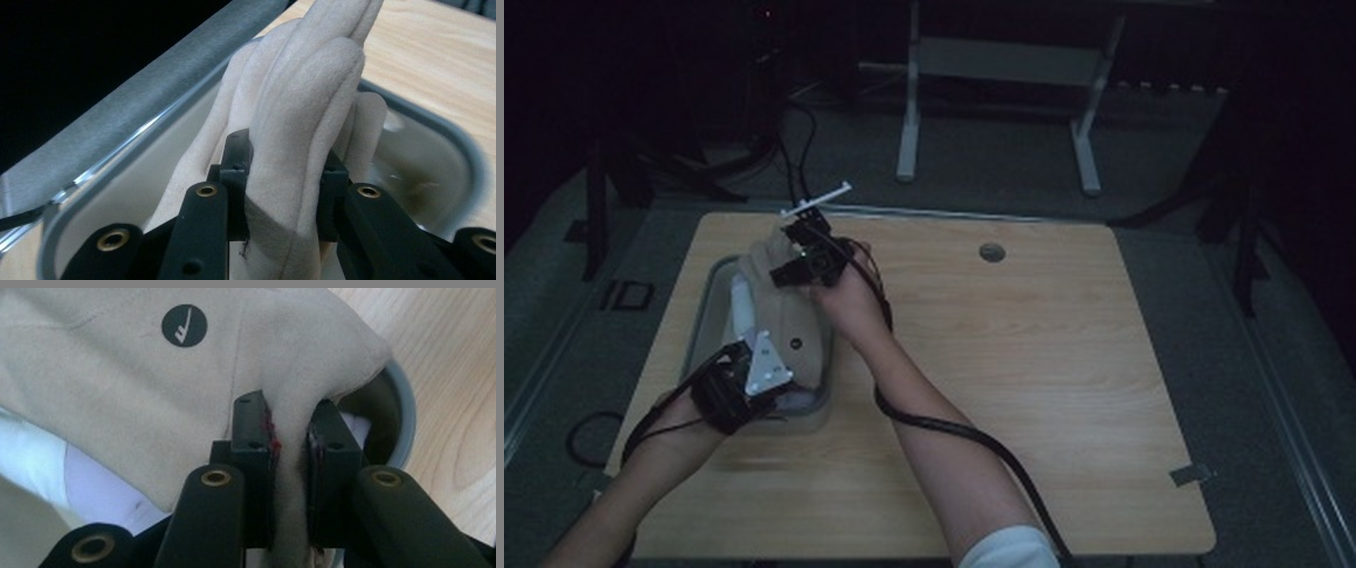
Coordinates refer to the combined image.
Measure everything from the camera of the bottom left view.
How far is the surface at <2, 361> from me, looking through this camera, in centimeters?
about 14.2 centimeters
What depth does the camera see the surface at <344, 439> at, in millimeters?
about 80 millimeters
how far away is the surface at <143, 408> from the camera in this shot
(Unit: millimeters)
about 119 millimeters
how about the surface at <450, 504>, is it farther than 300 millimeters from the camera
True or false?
false
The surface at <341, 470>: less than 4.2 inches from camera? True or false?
true
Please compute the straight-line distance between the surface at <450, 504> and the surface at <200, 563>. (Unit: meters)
about 0.180 meters
